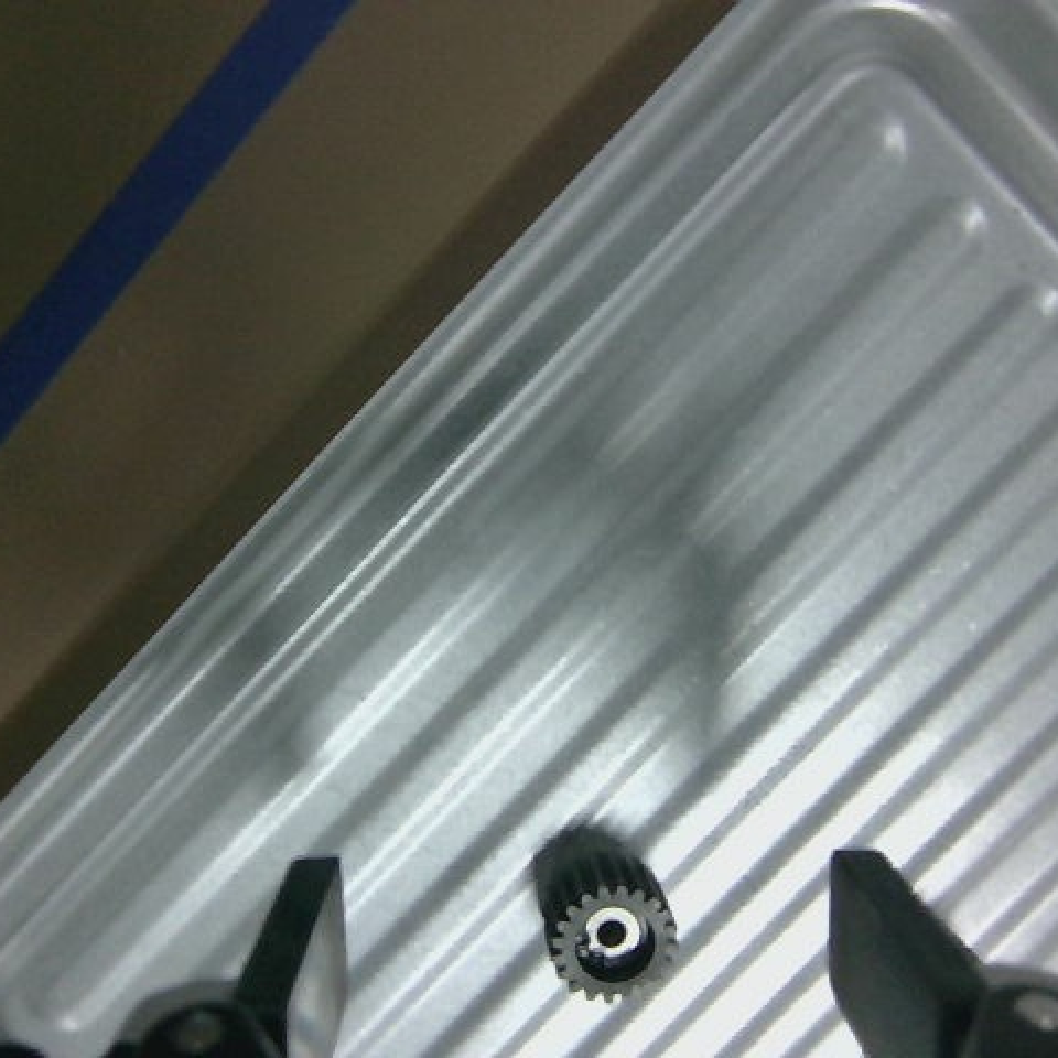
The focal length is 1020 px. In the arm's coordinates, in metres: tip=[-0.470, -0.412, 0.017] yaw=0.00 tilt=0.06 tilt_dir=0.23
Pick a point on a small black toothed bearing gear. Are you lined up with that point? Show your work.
Small black toothed bearing gear: at (613, 931)
Spot straight below the gripper: (576, 876)
Gap right in the image ≈ 0.007 m
Gap up in the image ≈ -0.011 m
Image right, in the arm's axes = (cos(yaw), sin(yaw)) = (cos(0.00), sin(0.00)) = (1.000, 0.000)
Image up, in the arm's axes = (-sin(yaw), cos(yaw)) = (0.000, 1.000)
Move = gap right × image right + gap up × image up = 0.007 × (1.000, 0.000) + (-0.011) × (0.000, 1.000) = (0.007, -0.011) m
Target = tip + move = (-0.470, -0.412) + (0.007, -0.011) = (-0.463, -0.423) m
Distance to move = √(0.007² + (-0.011)²) = 0.013 m
Lined up (within 0.02 m)? 0.013 < 0.02, so yes
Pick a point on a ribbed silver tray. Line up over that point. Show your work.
Ribbed silver tray: at (763, 538)
Spot straight below the gripper: (576, 876)
Gap right in the image ≈ 0.032 m
Gap up in the image ≈ 0.056 m
Image right, in the arm's axes = (cos(yaw), sin(yaw)) = (cos(0.00), sin(0.00)) = (1.000, 0.000)
Image up, in the arm's axes = (-sin(yaw), cos(yaw)) = (0.000, 1.000)
Move = gap right × image right + gap up × image up = 0.032 × (1.000, 0.000) + 0.056 × (0.000, 1.000) = (0.032, 0.056) m
Target = tip + move = (-0.470, -0.412) + (0.032, 0.056) = (-0.438, -0.356) m
Distance to move = √(0.032² + 0.056²) = 0.064 m
Lined up to begin with (within 0.02 m)? 0.064 ≥ 0.02, so no
